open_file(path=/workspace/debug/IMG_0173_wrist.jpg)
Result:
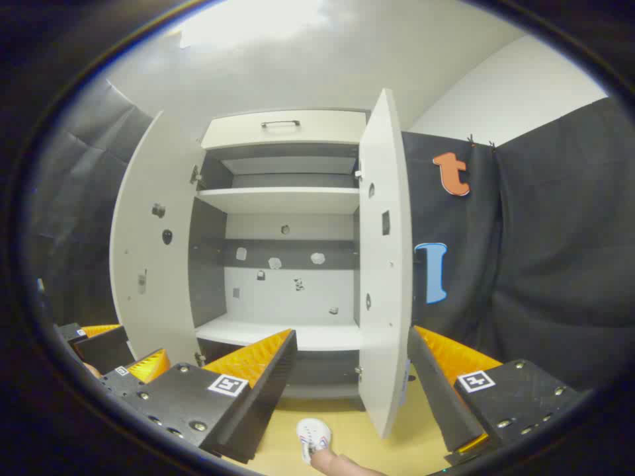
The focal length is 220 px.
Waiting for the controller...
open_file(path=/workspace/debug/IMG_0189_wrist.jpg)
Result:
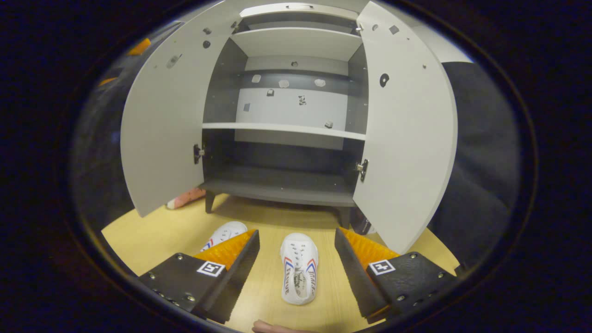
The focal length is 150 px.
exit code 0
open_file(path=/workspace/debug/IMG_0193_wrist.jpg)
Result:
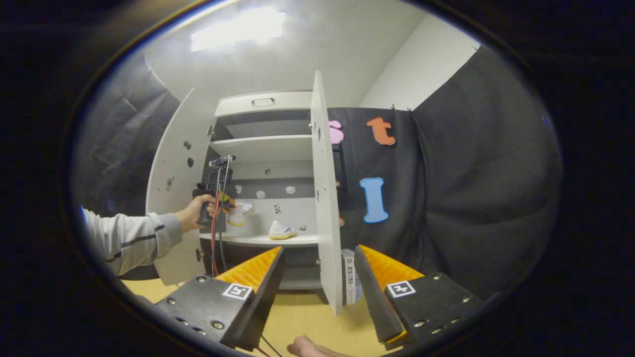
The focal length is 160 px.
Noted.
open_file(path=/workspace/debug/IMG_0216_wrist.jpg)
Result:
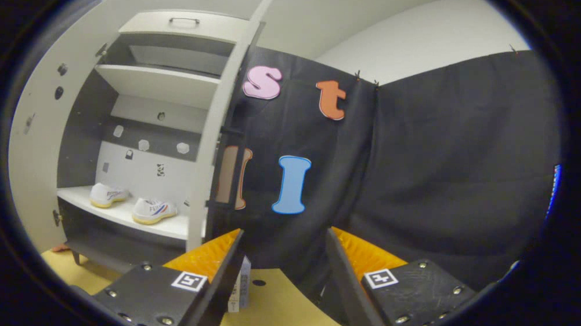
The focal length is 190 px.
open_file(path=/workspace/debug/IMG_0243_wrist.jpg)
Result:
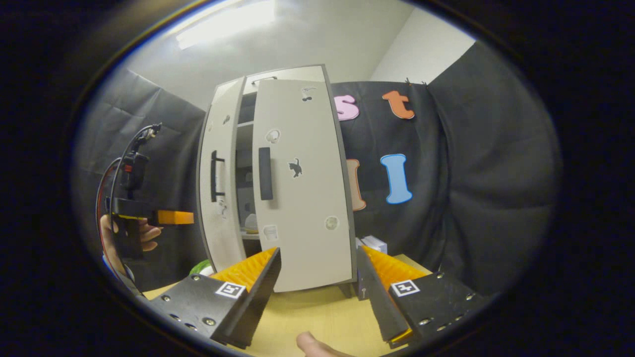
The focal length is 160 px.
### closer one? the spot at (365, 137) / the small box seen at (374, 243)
the small box seen at (374, 243)

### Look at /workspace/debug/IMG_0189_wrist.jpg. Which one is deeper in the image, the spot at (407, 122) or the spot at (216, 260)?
the spot at (407, 122)

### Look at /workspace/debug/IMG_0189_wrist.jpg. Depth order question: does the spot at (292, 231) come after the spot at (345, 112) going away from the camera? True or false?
false

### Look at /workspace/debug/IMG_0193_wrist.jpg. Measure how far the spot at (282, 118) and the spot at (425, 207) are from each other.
~109.3 cm

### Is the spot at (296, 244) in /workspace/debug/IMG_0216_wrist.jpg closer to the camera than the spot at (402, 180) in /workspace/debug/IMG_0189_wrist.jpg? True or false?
false

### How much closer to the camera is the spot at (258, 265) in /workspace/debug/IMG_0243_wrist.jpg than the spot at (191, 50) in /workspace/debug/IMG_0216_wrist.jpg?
34.6 cm

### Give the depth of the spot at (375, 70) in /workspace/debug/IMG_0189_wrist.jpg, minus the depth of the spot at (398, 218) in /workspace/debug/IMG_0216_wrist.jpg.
-49.2 cm

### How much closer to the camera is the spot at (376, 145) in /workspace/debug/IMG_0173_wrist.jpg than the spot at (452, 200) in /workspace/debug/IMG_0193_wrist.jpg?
35.1 cm

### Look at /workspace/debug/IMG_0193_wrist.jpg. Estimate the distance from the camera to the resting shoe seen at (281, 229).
~51.9 cm

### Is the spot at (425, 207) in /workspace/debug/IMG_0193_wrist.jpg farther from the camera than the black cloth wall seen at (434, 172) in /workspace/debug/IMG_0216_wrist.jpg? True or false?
true

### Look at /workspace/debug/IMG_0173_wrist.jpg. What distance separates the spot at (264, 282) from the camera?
~76.5 cm

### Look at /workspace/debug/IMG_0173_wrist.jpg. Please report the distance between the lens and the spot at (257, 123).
~54.7 cm

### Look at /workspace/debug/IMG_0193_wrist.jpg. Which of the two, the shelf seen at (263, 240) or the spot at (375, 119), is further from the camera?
the spot at (375, 119)

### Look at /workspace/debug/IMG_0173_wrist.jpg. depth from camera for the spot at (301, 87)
~145.5 cm

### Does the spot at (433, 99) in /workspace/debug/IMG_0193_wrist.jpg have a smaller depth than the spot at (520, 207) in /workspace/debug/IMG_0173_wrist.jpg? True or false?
false

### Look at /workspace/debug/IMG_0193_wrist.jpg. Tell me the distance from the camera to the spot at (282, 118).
~71.2 cm

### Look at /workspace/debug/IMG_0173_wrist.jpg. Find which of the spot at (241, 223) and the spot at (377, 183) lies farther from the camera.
the spot at (241, 223)

